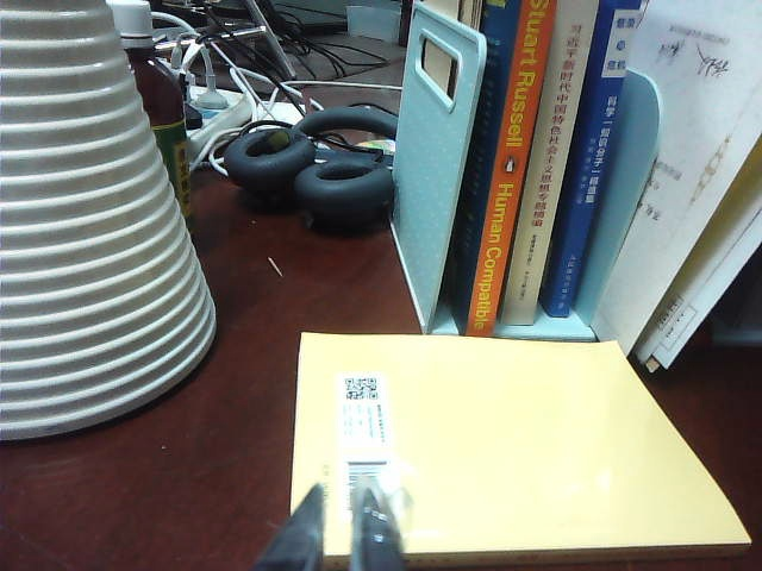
left/right shift for the yellow paperback: 66 mm to the right.
end effector to the yellow paperback axial: 122 mm.
